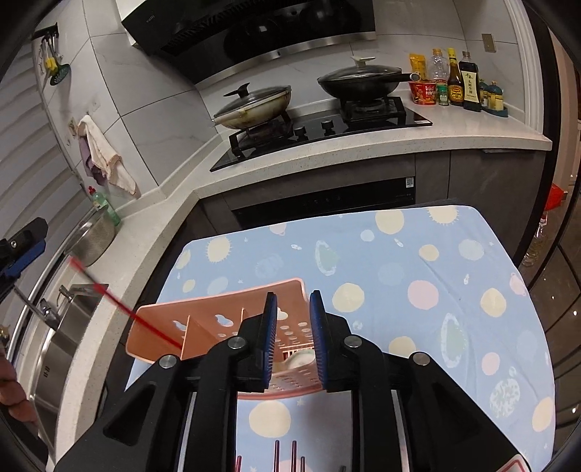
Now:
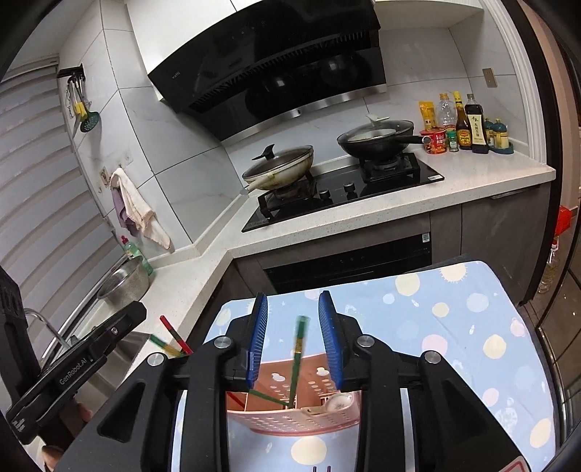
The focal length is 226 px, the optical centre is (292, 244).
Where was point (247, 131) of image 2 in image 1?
[223, 73]
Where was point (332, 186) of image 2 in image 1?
[308, 125]
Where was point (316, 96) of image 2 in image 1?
[299, 39]
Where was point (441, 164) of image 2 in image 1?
[429, 114]
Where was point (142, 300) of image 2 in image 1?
[107, 251]
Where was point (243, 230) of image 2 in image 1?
[212, 169]
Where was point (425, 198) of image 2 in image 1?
[410, 138]
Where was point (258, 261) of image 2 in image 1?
[226, 202]
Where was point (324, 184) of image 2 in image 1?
[301, 125]
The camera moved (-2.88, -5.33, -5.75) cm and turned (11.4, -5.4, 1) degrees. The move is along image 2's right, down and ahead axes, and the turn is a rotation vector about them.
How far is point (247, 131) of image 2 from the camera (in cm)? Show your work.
In image 1: (223, 73)
Lens distortion: too large to triangulate
Estimated depth ≈ 103.1 cm
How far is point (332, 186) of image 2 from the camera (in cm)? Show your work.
In image 1: (308, 125)
Lens distortion: too large to triangulate
Estimated depth ≈ 88.4 cm
